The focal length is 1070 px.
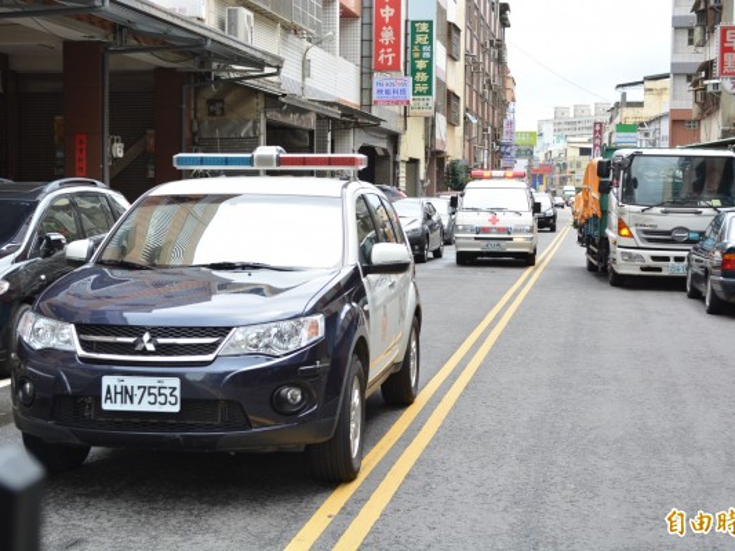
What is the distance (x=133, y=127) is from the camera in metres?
25.0

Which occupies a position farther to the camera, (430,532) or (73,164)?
(73,164)

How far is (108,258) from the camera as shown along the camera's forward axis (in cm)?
654

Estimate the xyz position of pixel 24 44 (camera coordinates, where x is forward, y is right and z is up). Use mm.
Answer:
(21722, -6959, 4682)

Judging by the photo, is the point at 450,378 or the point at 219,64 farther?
the point at 219,64

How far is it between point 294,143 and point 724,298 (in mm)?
19474

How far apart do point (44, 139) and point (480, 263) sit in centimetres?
1090

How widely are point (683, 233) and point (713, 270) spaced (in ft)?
13.5

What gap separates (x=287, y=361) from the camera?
5179 millimetres

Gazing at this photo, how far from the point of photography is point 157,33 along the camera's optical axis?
1767 centimetres

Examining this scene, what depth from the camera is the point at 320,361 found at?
5.29 m

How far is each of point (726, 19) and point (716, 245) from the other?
39.7 metres

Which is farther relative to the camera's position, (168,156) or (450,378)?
(168,156)

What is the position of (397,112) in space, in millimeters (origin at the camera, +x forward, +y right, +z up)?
(47117, 1338, 7202)

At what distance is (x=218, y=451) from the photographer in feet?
16.9

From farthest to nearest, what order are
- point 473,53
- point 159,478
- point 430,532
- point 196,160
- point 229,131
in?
1. point 473,53
2. point 229,131
3. point 196,160
4. point 159,478
5. point 430,532

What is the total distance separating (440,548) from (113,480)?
2026 mm

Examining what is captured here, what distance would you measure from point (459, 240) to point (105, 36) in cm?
935

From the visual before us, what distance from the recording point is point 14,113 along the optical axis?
25.0 metres

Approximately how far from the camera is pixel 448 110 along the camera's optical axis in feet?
212

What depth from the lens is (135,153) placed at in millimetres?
24773

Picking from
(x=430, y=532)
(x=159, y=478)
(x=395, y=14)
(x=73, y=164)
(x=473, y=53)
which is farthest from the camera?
(x=473, y=53)

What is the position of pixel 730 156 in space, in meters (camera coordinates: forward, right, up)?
(19.36, 6.58, 2.17)
